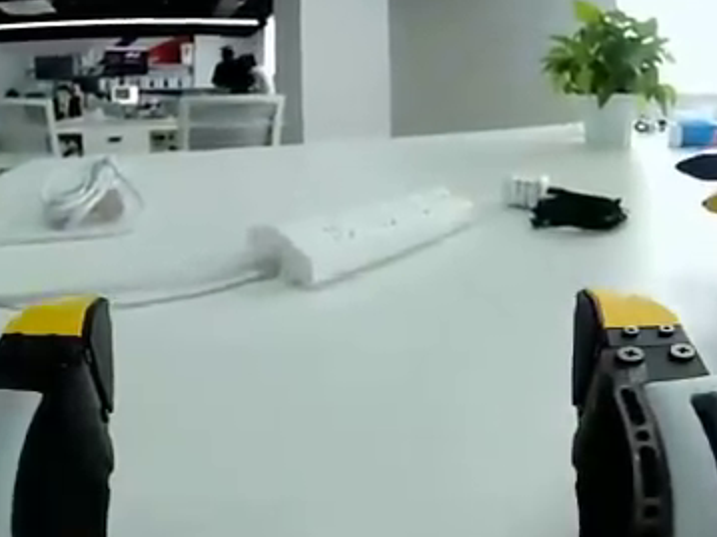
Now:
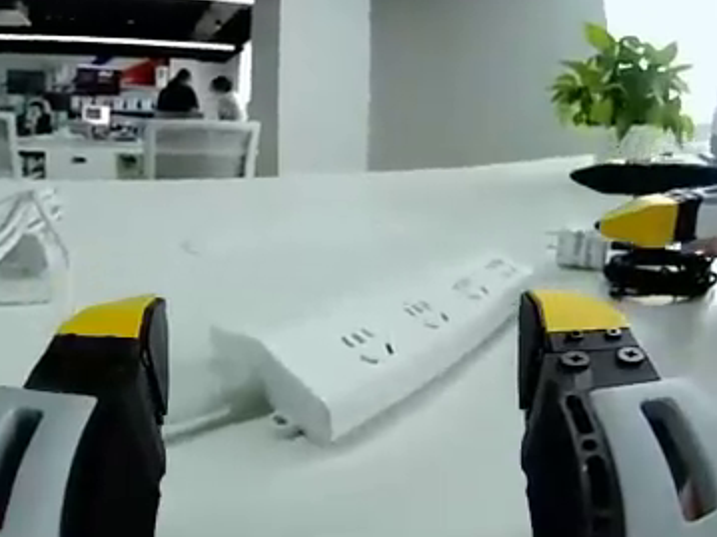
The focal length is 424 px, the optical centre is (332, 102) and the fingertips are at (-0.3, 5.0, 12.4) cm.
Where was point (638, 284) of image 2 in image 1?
[553, 218]
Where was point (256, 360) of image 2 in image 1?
[279, 243]
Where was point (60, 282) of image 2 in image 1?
[138, 220]
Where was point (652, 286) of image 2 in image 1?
[564, 220]
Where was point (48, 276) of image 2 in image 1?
[126, 218]
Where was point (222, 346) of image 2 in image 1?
[255, 237]
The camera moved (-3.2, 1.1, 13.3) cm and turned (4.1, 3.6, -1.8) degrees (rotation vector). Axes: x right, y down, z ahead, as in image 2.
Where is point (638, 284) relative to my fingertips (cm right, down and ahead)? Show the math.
In image 1: (553, 218)
Lens distortion: too large to triangulate
Estimated depth ≈ 22.2 cm
Right of the camera ≈ 21.7 cm
Down from the camera ≈ 12.9 cm
From the fingertips = (right, down, depth) − fingertips = (21.7, 12.9, 22.2) − (-0.3, 5.0, 12.4) = (22.0, 7.9, 9.8) cm
Between the fingers? no
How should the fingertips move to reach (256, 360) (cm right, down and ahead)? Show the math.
In image 1: (279, 243)
Lens distortion: too large to triangulate
Estimated depth ≈ 15.9 cm
Right of the camera ≈ -3.3 cm
Down from the camera ≈ 11.3 cm
From the fingertips = (right, down, depth) − fingertips = (-3.3, 11.3, 15.9) − (-0.3, 5.0, 12.4) = (-3.0, 6.3, 3.5) cm
Between the fingers? no
